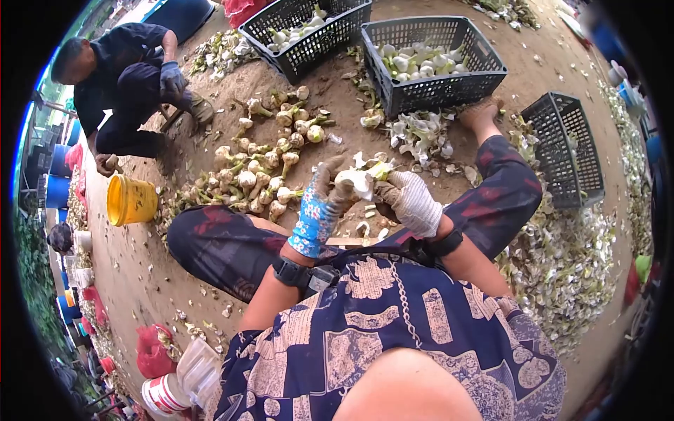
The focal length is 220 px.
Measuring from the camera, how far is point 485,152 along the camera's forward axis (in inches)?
18.99

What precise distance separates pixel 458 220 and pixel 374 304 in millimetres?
278

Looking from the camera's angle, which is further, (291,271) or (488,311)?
(291,271)

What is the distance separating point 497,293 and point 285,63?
33.14 inches

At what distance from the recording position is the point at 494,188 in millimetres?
394

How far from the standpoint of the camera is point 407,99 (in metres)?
0.585

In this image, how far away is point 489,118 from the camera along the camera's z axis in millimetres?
549

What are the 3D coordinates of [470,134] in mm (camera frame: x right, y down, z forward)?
(472, -285, 638)

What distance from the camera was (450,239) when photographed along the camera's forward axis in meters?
0.289

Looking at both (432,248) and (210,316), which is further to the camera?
(210,316)

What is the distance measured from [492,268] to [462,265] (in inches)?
2.65

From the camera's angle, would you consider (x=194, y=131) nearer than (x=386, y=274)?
No

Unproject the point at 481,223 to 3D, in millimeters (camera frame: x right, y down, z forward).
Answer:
(290, 21, 375)

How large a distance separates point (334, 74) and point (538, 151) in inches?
34.16

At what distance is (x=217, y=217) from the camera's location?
35.2 cm

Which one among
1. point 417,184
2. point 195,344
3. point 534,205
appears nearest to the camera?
point 417,184

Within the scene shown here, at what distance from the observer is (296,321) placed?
225 mm

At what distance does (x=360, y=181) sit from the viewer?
30.0 cm

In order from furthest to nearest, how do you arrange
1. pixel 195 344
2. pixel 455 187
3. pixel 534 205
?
pixel 195 344 → pixel 455 187 → pixel 534 205

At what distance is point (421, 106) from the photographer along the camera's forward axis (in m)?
0.638

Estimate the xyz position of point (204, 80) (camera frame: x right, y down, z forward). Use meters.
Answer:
(-0.716, -0.703, 0.811)

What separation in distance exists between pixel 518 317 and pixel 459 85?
66.4 cm

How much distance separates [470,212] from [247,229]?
458mm
